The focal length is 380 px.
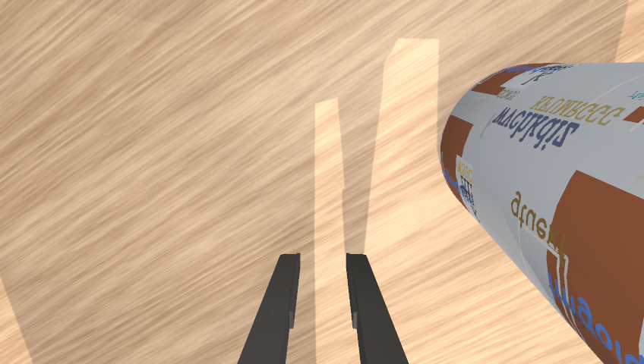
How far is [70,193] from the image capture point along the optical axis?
14.3 centimetres

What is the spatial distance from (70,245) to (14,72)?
0.066 meters

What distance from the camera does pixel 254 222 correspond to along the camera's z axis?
0.470ft

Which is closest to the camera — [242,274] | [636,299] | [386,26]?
[636,299]

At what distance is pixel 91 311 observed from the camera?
0.158 meters

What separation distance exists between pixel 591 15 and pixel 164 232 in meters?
0.163

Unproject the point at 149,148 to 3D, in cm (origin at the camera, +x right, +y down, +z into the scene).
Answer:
(-6.2, -1.2, 13.6)

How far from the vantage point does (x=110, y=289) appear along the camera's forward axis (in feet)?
0.507

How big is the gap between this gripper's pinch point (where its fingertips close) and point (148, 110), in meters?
0.082

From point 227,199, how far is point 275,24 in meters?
0.063

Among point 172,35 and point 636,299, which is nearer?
point 636,299

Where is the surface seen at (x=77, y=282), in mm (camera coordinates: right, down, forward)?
(-99, 41, 154)

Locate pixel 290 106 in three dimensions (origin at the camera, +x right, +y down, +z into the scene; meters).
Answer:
(-0.011, -0.026, 0.130)

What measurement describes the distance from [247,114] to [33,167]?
0.083 m

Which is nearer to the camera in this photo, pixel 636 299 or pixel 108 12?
pixel 636 299

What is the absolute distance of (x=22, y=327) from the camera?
0.162 m

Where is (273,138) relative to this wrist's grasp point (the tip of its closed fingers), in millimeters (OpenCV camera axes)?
(-18, -44, -8)

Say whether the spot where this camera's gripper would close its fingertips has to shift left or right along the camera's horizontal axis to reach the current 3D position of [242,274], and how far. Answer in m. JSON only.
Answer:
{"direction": "left", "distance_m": 0.032}

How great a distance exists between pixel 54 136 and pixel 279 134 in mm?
81

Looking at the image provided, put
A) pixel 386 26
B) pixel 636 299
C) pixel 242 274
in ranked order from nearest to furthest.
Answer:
1. pixel 636 299
2. pixel 386 26
3. pixel 242 274

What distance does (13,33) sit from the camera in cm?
12.7

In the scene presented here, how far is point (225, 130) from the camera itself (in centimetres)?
13.3

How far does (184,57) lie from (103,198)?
62 mm

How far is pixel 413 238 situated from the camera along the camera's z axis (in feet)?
0.468

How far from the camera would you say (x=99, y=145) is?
0.449 ft
